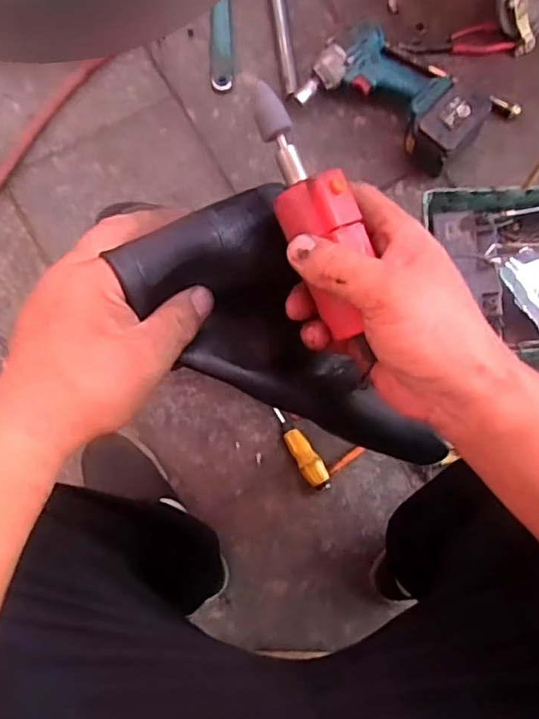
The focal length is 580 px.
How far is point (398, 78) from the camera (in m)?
0.859
